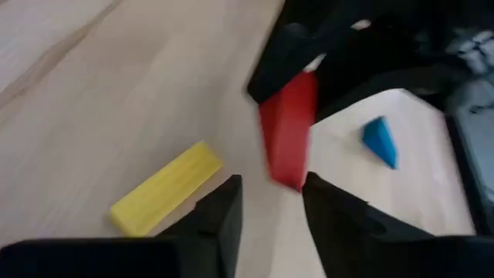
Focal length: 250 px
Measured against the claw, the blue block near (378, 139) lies right.
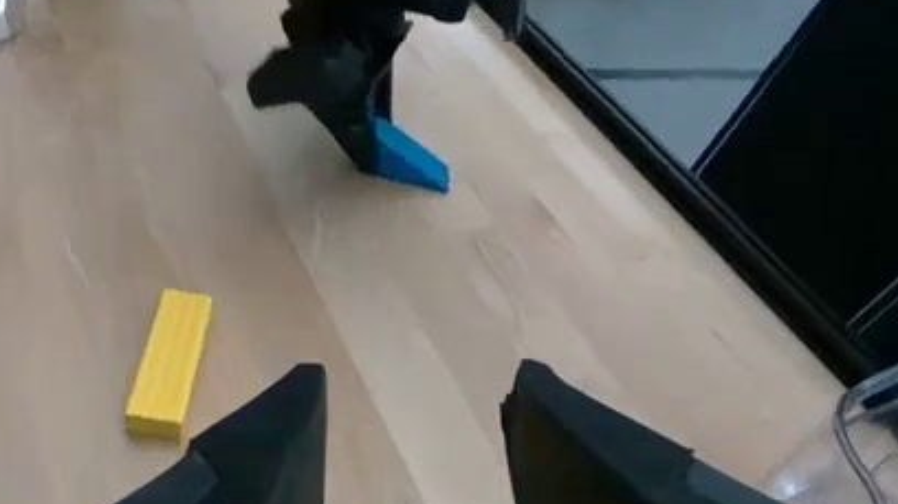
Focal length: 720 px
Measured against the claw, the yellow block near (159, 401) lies left.
